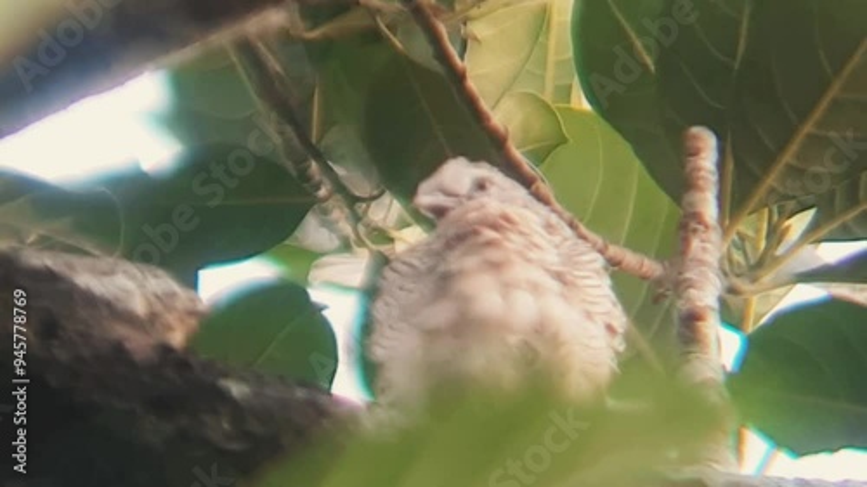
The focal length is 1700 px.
The green leaf @ column 508, row 446 is how far from the camera? Roughly is fine. Spell it out.
Answer: thirty-six centimetres
